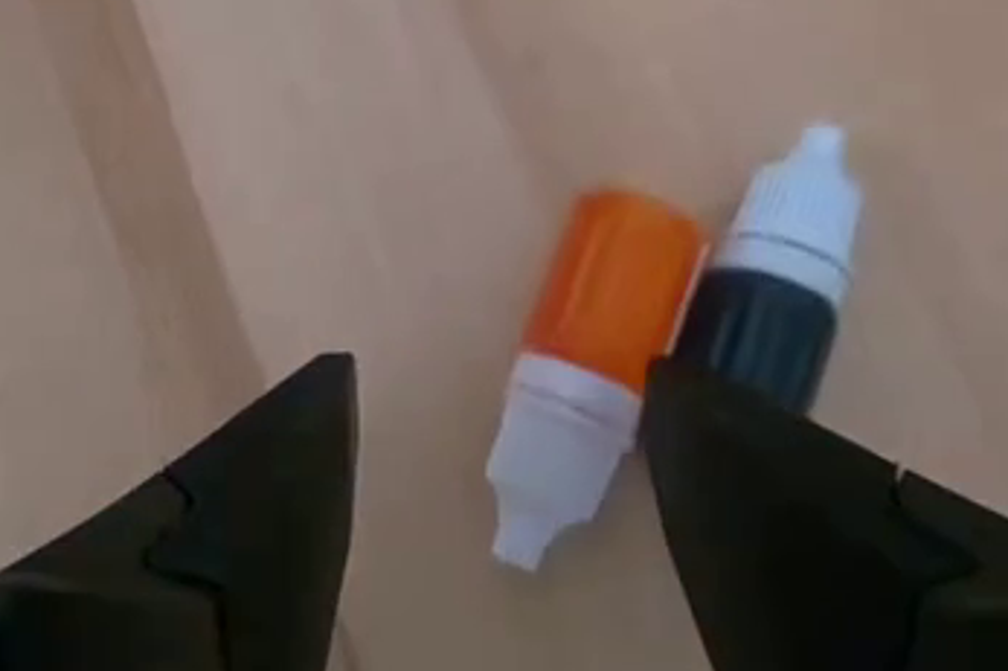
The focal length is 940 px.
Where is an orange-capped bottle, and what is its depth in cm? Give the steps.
Position in the image: (585, 364)
Opposite edges: (511, 561), (651, 198)
Span in pixels = sqrt((651 - 511)**2 + (561 - 198)**2) = 389 px
Real span ~ 5.2 cm
Distance = focal length * real span / span in pixels = 940 * 5.2 / 389 = 12.6 cm
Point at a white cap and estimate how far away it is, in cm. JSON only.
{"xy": [800, 210], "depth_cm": 12.6}
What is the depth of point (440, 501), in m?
0.130
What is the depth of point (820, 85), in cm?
14.6
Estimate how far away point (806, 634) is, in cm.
7.1
